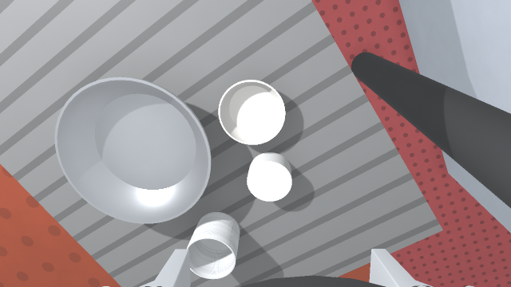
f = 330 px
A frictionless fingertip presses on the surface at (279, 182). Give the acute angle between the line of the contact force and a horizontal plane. 90°
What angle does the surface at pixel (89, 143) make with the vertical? 44°
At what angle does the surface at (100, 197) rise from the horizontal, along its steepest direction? 66°
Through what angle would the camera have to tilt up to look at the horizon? 68°
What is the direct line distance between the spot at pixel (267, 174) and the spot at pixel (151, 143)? 12 cm
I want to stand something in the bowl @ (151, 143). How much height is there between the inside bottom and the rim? 3 cm
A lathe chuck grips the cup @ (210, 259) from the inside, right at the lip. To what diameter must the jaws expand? 5 cm
